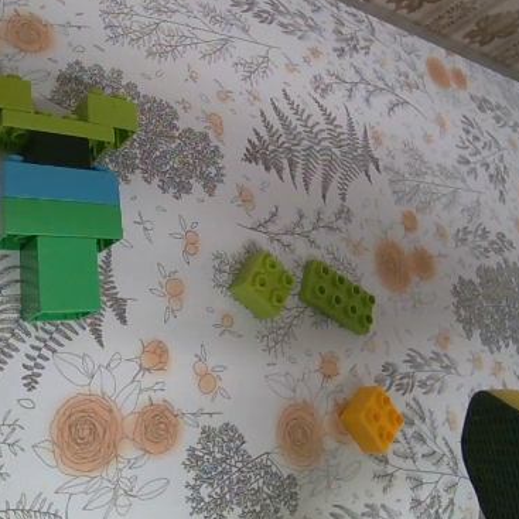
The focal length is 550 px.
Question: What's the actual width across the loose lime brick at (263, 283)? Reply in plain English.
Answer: About 35mm across.

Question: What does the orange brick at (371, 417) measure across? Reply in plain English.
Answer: Close to 36mm.

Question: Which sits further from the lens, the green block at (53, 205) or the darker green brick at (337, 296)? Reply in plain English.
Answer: The darker green brick sits farther back.

